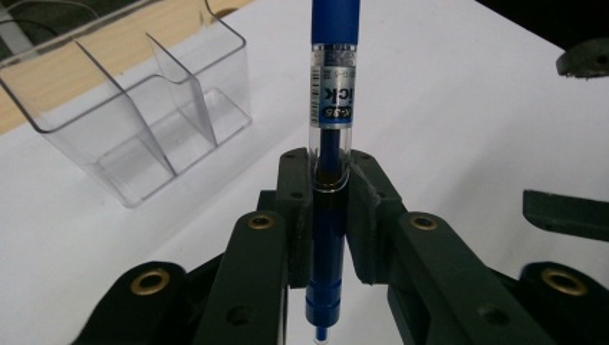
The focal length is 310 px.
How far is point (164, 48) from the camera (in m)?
0.206
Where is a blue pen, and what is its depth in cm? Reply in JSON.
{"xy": [335, 23], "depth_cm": 8.6}
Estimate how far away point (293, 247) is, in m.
0.082
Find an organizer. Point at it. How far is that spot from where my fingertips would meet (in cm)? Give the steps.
Where the fingertips would meet: pixel (332, 178), depth ~ 11.2 cm
Organizer: pixel (129, 91), depth ~ 16.5 cm
Forward = object depth - fingertip depth = 16.5 - 11.2 = 5.3 cm
Right of the fingertips ~ -10.3 cm
Down from the fingertips ~ -4.5 cm
Total distance = sqrt(forward**2 + right**2 + down**2) = sqrt(5.3**2 + (-10.3)**2 + (-4.5)**2) = 12.4 cm
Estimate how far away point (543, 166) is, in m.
0.289
